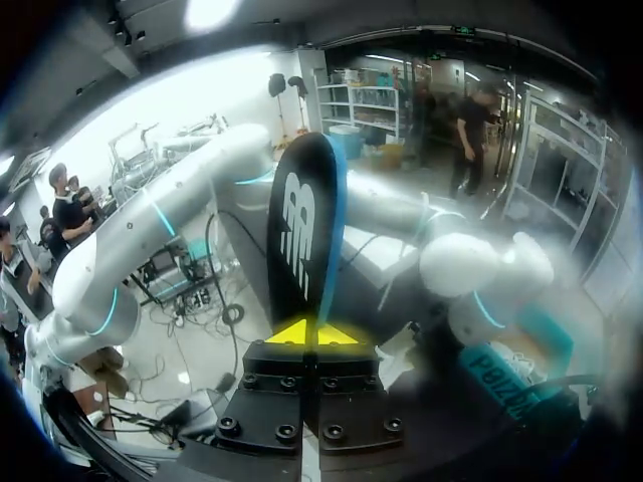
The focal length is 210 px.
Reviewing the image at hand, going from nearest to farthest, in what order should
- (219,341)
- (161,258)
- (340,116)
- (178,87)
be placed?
(219,341) < (161,258) < (178,87) < (340,116)

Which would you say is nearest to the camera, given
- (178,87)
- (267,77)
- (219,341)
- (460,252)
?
(460,252)

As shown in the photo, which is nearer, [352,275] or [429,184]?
[352,275]

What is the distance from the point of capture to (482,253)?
21.7cm

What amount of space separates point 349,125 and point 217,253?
145.12 inches

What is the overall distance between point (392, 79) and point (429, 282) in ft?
11.723

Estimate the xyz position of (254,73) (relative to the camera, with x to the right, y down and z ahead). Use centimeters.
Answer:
(-124.2, -350.9, 321.4)

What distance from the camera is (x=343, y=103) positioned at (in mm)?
3726

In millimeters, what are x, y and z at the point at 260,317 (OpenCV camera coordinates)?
(-425, 584, 1560)

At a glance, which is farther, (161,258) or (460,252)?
(161,258)

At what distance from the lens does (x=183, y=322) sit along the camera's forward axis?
154.1 cm

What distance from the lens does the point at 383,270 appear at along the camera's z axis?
676mm

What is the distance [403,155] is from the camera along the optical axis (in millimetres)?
3235

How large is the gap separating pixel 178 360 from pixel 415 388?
170.5 cm

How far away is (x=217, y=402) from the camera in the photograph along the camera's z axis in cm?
83.4

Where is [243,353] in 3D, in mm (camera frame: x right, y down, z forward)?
(-513, 796, 1321)

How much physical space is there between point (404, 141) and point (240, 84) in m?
3.350

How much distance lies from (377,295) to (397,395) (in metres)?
0.360

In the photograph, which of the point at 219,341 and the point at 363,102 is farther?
the point at 363,102

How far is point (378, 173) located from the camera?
3.231m

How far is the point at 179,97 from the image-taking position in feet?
8.461

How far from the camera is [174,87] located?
7.879 feet

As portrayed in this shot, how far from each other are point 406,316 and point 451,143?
5.563m
